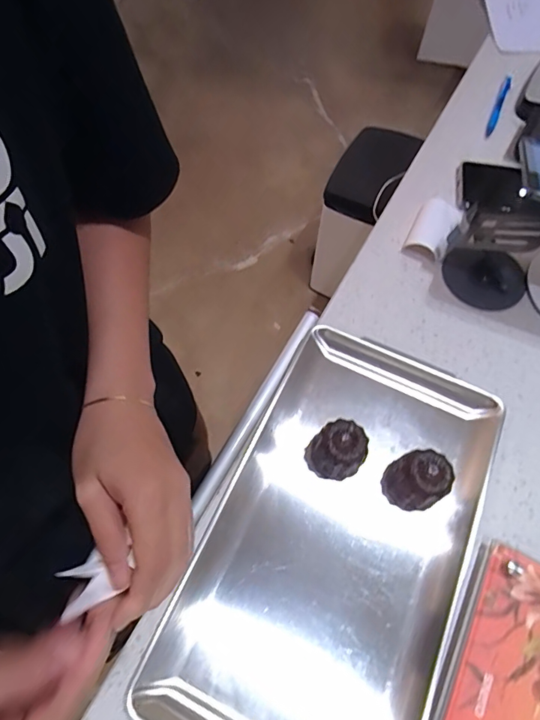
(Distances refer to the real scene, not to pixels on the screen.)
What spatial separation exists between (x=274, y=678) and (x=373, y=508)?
0.154 metres

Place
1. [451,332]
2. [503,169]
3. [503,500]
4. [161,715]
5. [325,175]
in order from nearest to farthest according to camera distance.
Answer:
[161,715] < [503,500] < [451,332] < [503,169] < [325,175]

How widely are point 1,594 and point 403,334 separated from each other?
1.304ft

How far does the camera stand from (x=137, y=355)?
0.996 feet

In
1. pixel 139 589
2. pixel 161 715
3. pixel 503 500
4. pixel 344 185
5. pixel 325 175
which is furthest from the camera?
pixel 325 175

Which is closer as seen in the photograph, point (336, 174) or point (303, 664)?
point (303, 664)

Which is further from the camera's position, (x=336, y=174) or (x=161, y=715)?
(x=336, y=174)

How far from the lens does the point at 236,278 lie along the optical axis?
1492 millimetres

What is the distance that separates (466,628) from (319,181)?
1.489 m

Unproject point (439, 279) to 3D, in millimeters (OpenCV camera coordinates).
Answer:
(187, -89, 485)

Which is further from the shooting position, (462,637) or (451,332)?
(451,332)

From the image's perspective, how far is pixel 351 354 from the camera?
1.388ft

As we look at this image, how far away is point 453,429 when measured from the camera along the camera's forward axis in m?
0.401

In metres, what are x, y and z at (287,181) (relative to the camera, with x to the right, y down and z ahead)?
(0.065, -0.659, 1.629)

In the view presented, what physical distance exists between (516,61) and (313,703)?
87.9cm

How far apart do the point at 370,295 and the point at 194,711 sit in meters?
0.391

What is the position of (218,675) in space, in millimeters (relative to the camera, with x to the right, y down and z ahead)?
(-38, 233, 325)

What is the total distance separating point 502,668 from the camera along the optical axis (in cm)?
31.9

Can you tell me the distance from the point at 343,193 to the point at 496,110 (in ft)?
1.724

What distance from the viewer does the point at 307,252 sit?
1406 millimetres

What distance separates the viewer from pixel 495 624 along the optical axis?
33.0cm

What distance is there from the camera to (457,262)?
489 mm

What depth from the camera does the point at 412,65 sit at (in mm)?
1773
